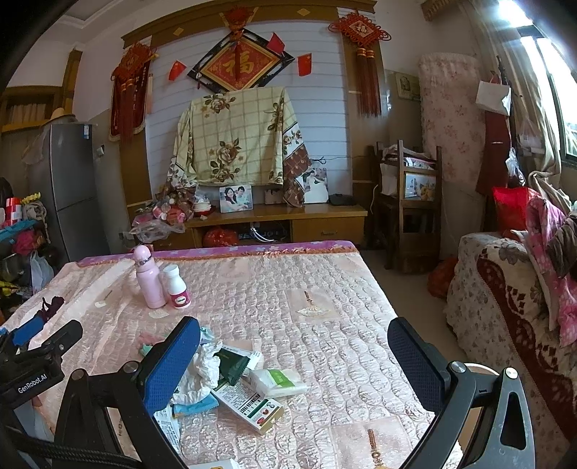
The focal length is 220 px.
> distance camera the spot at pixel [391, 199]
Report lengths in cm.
143.5 cm
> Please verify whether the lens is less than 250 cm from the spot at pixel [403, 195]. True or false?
true
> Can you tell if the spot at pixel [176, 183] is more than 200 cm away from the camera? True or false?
false
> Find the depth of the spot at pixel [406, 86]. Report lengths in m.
1.373 m
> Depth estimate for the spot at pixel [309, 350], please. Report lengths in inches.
15.3 in
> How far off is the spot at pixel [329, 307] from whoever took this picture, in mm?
506 mm
